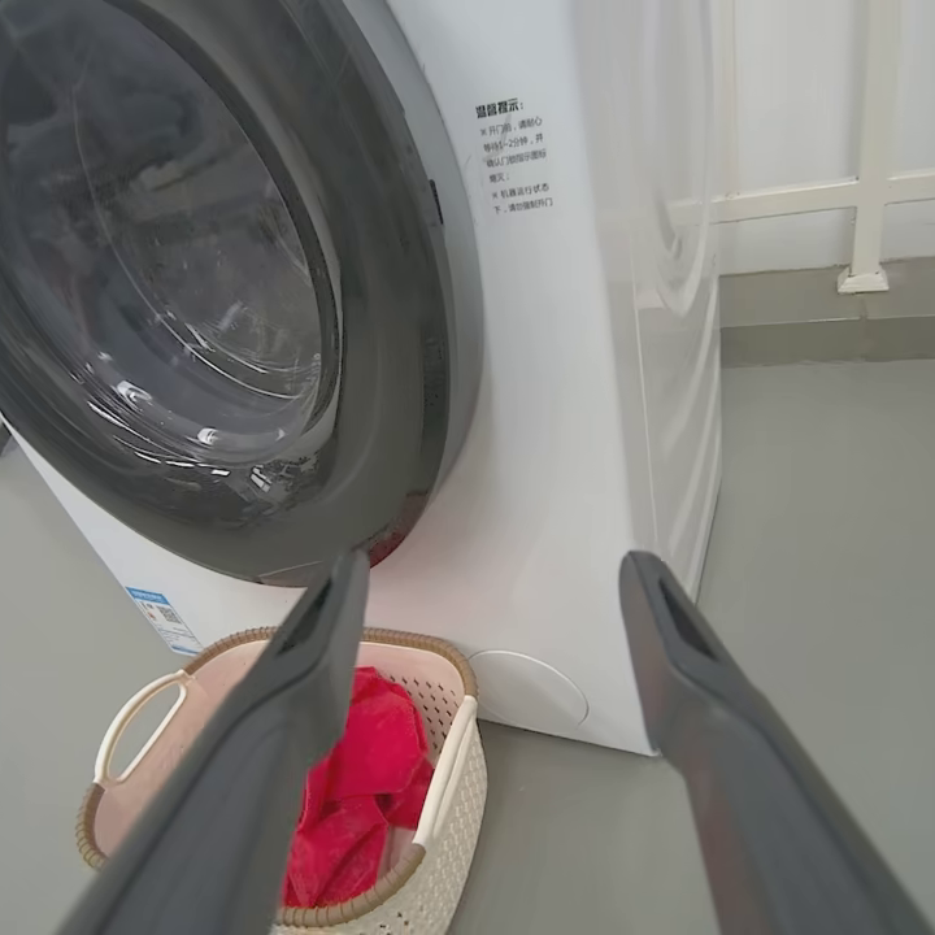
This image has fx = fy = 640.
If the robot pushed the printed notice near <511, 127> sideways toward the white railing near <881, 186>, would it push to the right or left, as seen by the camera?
right
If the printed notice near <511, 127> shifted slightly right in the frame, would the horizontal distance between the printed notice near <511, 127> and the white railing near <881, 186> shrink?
yes
